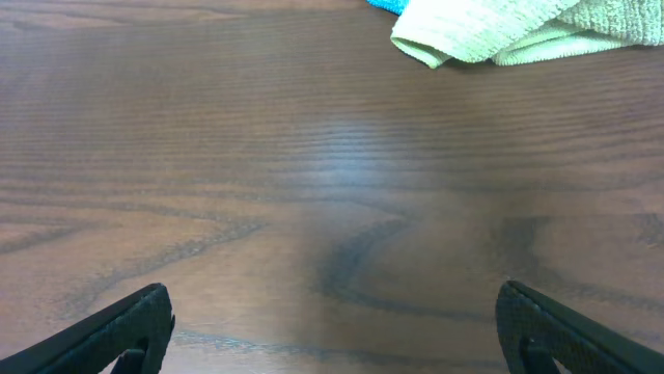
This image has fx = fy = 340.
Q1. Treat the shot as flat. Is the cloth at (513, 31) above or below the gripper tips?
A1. above

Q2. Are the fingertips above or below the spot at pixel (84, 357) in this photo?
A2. above

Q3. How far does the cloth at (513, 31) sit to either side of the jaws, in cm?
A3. 11.5 right

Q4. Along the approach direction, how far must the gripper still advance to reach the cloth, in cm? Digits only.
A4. 16.1

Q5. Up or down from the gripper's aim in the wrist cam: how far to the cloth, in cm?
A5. 7.2 up

